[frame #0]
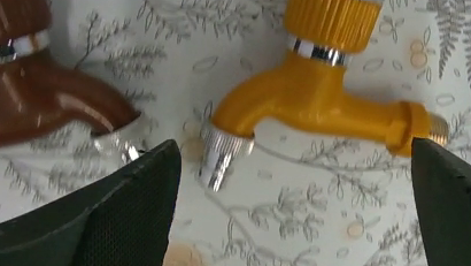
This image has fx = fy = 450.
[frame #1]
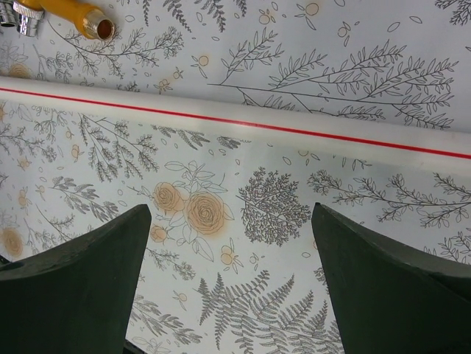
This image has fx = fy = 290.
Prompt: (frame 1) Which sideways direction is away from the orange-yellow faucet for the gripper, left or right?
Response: right

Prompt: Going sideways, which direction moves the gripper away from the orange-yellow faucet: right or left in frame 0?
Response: left

